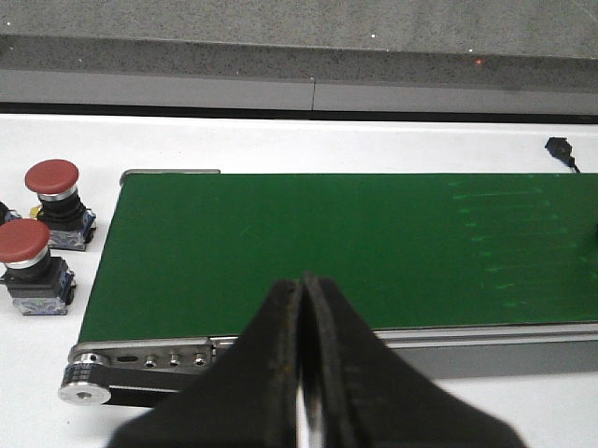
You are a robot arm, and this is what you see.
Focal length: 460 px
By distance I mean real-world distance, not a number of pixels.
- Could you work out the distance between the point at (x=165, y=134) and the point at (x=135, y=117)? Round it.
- 0.05 m.
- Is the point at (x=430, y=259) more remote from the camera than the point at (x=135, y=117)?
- No.
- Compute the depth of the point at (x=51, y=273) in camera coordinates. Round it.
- 0.34 m.
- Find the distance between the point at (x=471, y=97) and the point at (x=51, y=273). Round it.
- 0.49 m.
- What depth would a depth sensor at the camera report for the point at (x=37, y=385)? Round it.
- 0.32 m.
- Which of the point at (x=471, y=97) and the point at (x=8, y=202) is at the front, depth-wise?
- The point at (x=8, y=202).
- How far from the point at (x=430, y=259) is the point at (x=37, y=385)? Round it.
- 0.29 m.
